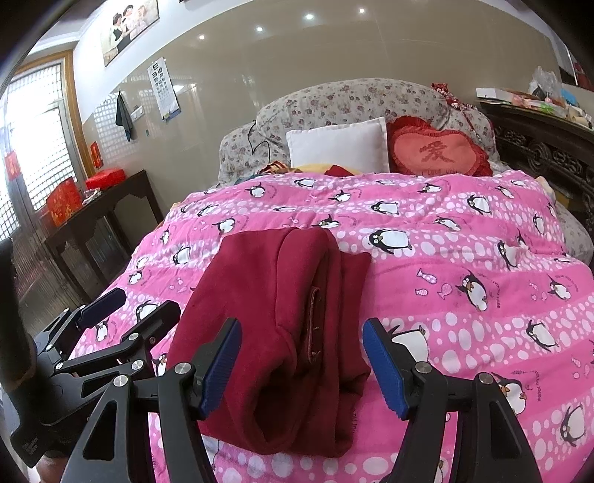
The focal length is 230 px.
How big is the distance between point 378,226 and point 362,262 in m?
0.095

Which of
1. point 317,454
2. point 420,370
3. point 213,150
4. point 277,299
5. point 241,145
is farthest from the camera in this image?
point 213,150

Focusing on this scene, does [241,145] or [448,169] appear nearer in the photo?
[448,169]

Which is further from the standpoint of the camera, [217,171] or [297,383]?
[217,171]

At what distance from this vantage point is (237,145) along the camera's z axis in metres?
0.968

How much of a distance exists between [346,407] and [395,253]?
180mm

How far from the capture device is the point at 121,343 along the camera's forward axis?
0.098 meters

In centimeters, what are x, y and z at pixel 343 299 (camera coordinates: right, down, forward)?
(4.1, 3.2, 20.4)

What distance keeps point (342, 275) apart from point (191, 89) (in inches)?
62.87

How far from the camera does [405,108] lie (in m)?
0.718

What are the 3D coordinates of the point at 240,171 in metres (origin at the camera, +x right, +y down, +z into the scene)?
(-0.281, -0.443, 1.012)

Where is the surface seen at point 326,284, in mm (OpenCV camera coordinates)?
(25, 18, 207)

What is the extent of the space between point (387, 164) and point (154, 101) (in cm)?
164.1

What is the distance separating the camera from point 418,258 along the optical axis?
9.43 inches

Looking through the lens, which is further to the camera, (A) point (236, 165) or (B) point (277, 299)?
(A) point (236, 165)

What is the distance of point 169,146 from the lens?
132.7 cm

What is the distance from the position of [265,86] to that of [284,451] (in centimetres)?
142.8

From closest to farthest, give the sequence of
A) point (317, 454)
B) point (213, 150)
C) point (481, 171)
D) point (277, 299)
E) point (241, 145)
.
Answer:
point (317, 454)
point (277, 299)
point (481, 171)
point (241, 145)
point (213, 150)

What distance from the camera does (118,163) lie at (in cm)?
146.7

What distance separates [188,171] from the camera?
1.431 metres

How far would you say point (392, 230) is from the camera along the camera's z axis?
0.285m

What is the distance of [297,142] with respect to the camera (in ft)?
2.789

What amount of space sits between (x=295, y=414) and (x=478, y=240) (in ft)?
0.997
